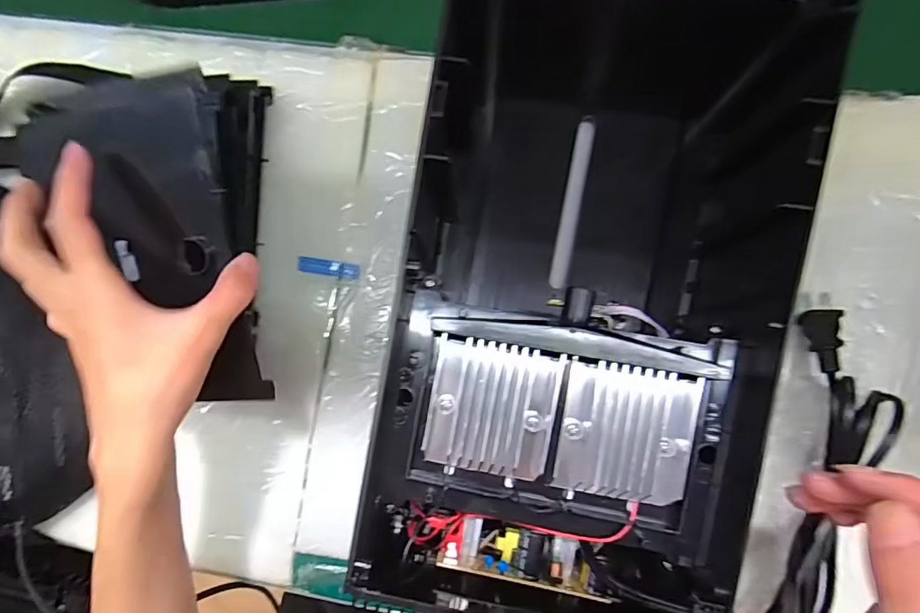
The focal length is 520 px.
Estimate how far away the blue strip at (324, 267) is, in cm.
40.7
